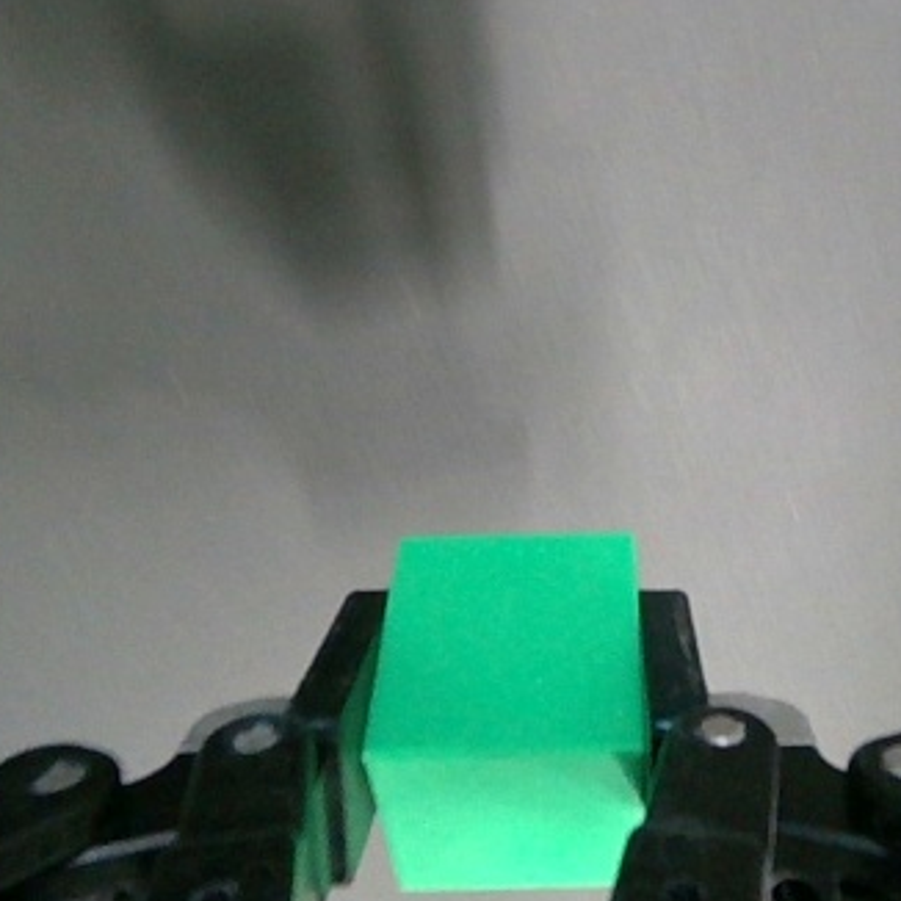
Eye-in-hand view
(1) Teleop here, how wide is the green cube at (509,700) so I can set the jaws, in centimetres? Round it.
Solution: Roughly 3 centimetres.
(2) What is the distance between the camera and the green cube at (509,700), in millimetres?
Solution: 133 millimetres.
